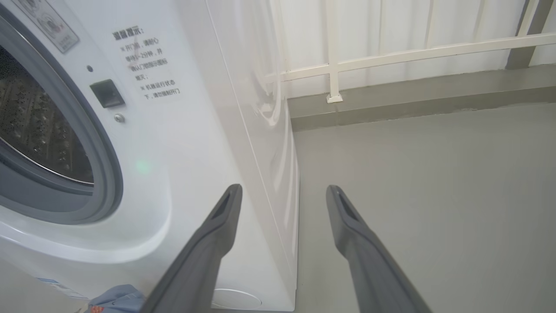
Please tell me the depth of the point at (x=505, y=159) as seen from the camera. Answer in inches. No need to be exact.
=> 24 in
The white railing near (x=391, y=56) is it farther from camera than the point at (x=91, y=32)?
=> Yes
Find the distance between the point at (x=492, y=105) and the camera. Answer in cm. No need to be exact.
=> 82 cm
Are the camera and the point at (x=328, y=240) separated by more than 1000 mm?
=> No
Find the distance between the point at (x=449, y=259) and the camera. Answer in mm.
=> 427 mm
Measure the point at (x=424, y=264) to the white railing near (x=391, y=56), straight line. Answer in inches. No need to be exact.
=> 30 in
